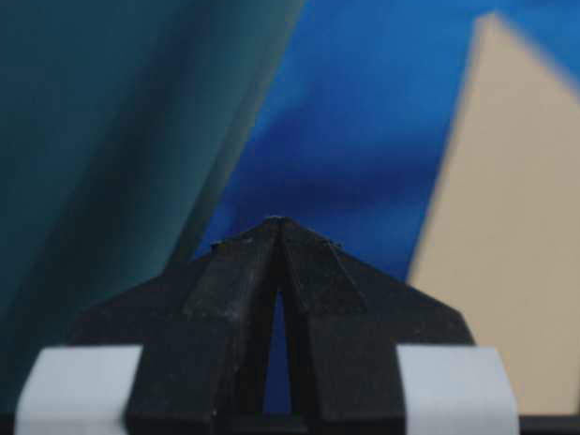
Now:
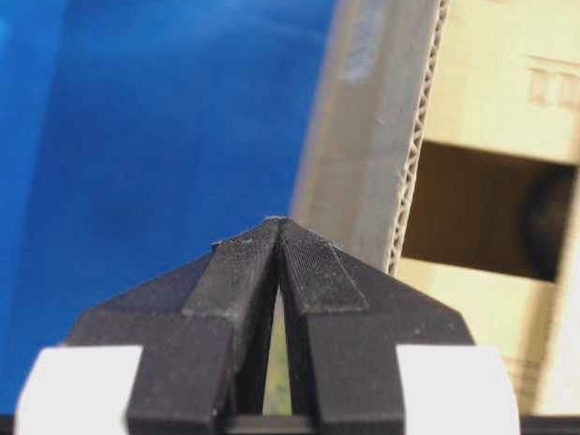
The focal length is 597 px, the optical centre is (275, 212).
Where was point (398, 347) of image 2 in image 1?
on the gripper
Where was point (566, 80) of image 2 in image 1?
out of view
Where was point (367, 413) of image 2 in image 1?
on the gripper
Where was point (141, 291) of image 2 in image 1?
on the gripper
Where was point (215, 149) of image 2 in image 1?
hidden
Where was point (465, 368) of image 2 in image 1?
on the gripper
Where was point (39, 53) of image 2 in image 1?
hidden
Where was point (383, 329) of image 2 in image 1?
on the gripper
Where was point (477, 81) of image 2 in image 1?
out of view
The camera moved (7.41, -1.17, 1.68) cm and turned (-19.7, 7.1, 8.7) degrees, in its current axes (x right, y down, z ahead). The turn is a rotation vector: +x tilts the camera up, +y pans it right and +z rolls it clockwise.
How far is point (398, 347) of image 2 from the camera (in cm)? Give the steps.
Same point in image 1: it moves with the camera, so can't triangulate
Depth ≈ 7.3 cm
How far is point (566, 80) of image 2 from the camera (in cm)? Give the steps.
Same point in image 1: out of view, so can't triangulate
Depth ≈ 23.2 cm
